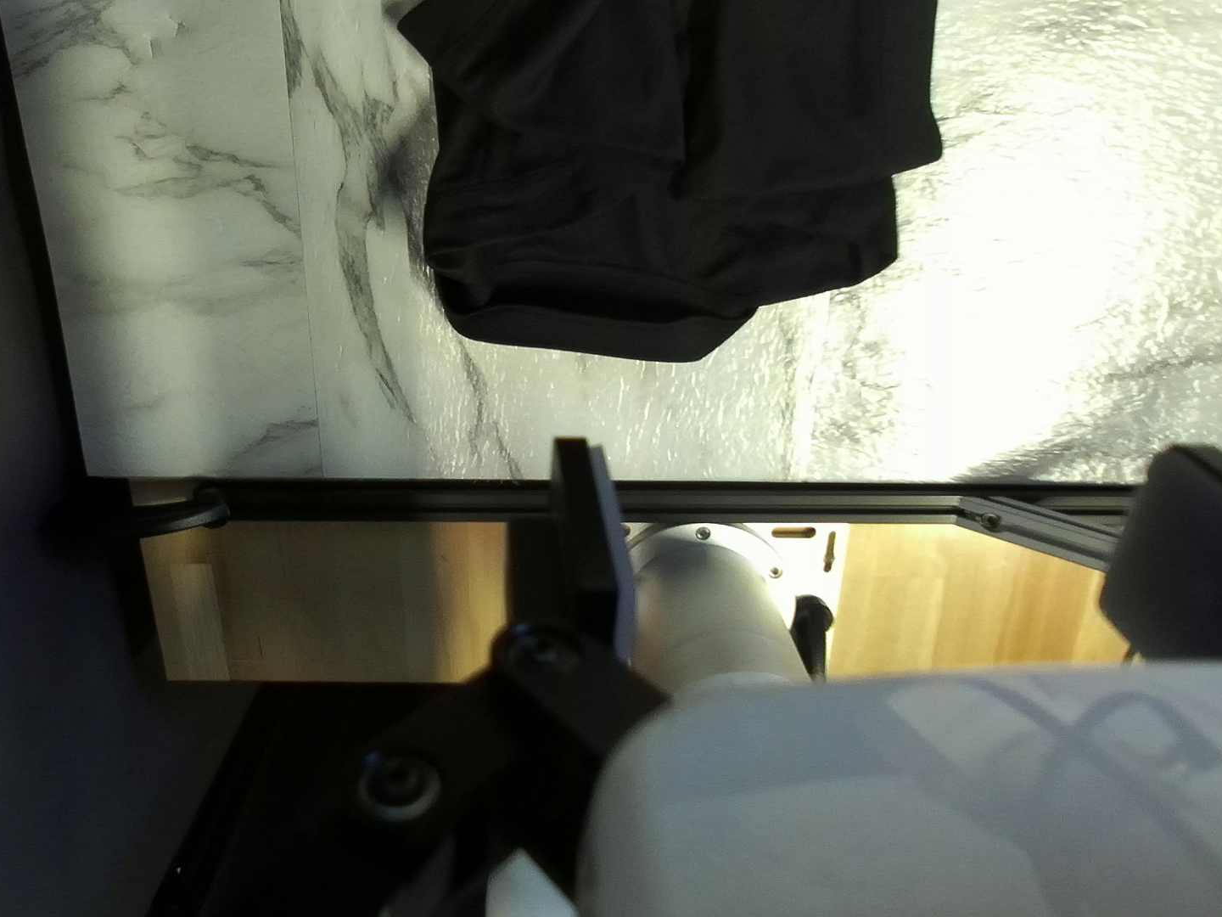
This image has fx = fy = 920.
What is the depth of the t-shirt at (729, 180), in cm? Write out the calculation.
Physical size ~ 24.8 cm
Opposite edges: (430, 180), (891, 180)
Apparent size = 891 - 430 = 461 px
Distance from the camera = focal length * physical size / apparent size = 920 * 24.8 / 461 = 49.5 cm
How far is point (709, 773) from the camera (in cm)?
7.0
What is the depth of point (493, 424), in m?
0.58
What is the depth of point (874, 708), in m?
0.07
